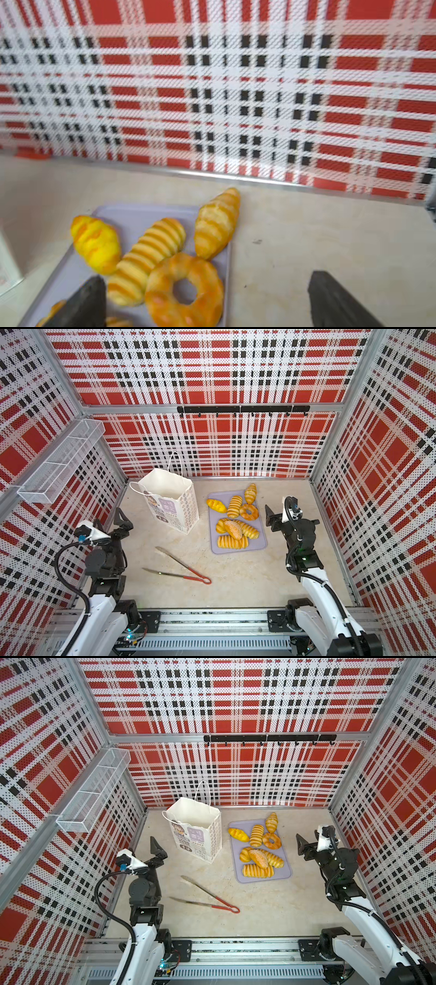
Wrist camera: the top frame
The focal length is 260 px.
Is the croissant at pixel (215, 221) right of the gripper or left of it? Right.
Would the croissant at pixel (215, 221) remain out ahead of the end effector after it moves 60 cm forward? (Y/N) N.
